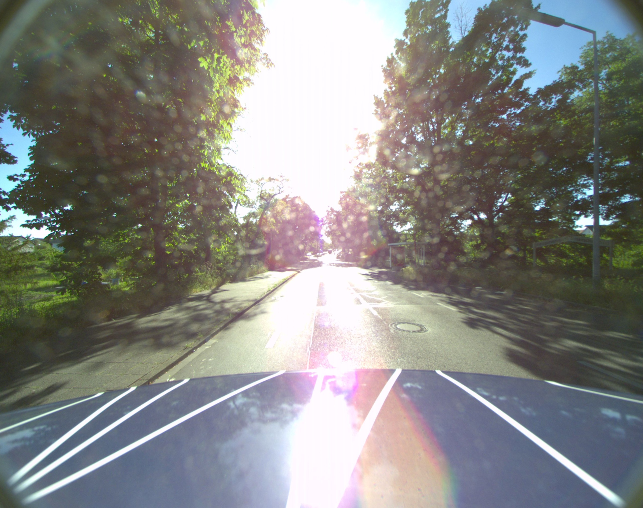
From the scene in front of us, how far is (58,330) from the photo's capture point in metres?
4.59

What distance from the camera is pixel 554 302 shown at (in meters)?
6.88

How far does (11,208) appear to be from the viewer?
4761 mm

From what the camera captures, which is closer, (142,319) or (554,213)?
(142,319)

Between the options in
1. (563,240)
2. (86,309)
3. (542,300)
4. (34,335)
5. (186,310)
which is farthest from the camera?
(563,240)

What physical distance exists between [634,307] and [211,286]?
43.4 ft

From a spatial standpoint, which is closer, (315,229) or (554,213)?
(554,213)

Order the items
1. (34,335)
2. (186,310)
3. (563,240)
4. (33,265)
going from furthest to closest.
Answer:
(563,240) > (33,265) > (186,310) > (34,335)

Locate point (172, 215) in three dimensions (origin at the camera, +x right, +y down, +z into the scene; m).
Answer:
(-7.71, -2.13, 11.60)

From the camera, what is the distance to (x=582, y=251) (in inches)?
692

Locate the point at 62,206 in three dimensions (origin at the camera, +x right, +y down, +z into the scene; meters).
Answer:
(-7.82, -1.49, 6.78)

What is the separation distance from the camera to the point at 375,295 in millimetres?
8968

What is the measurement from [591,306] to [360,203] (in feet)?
73.5

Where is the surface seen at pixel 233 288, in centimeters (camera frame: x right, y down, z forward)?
(-430, 155, 1089)

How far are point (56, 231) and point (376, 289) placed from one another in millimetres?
11323

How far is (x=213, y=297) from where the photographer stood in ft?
28.7

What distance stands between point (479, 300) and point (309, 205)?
136ft

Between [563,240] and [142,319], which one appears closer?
[142,319]

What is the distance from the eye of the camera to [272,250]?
39.8 metres

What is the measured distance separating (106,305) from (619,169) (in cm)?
2175

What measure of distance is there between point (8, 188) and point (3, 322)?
9.34ft

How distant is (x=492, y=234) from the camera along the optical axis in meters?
20.2

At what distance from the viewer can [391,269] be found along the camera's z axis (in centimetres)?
2213
